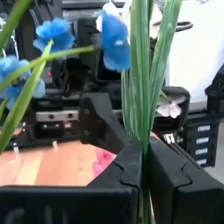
estimated depth of the spot at pixel (217,158) = 6.1 ft
farther from viewpoint the spot at pixel (20,178) vs the spot at pixel (203,16) = the spot at pixel (203,16)
the spot at pixel (175,131) z distance from camera = 0.9 ft
